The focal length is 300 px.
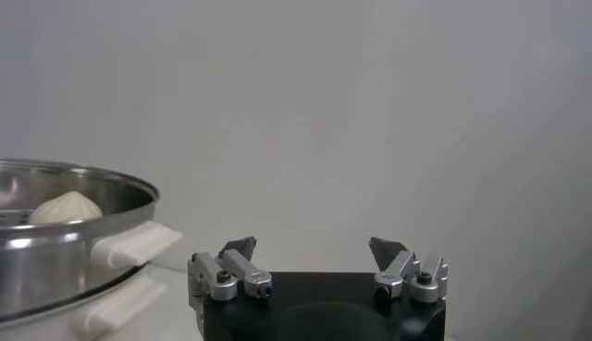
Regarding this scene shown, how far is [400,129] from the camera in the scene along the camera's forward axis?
1.788 feet

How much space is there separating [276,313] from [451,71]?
0.53 m

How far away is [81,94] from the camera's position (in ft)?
2.11

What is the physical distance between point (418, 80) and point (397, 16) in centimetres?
11.8

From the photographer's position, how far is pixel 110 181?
449 millimetres

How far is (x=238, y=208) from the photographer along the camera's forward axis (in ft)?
2.02

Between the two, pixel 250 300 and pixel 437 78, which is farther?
pixel 437 78

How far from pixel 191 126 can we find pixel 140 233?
1.183 ft

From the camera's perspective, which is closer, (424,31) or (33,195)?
(33,195)

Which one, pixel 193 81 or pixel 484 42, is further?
pixel 193 81

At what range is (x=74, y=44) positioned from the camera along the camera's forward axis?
636 millimetres

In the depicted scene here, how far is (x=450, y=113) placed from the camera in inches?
20.78

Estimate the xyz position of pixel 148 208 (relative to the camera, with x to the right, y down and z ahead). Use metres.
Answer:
(-0.163, 0.040, 0.326)

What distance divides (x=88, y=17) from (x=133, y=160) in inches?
12.27

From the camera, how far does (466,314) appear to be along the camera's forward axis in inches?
22.08

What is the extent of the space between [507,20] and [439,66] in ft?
0.41

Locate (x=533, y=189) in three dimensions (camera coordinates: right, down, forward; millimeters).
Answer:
(405, 31, 520)

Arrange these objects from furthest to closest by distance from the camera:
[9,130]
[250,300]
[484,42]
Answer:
1. [9,130]
2. [484,42]
3. [250,300]

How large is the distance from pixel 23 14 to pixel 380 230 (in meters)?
0.86

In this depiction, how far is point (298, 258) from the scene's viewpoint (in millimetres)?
601

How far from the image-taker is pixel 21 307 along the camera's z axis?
0.23m

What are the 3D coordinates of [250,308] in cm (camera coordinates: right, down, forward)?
(-2.2, 6.1, 13.6)

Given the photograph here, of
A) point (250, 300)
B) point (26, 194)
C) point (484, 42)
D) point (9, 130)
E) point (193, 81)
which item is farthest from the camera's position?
point (9, 130)
